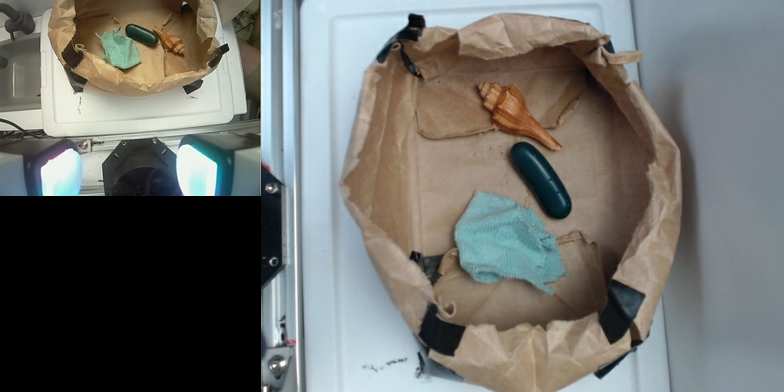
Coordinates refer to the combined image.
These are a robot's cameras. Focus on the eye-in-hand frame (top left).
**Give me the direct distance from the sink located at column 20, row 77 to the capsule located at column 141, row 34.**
356mm.

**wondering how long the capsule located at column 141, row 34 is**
73mm.

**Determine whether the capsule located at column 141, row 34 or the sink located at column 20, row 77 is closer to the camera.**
The capsule.

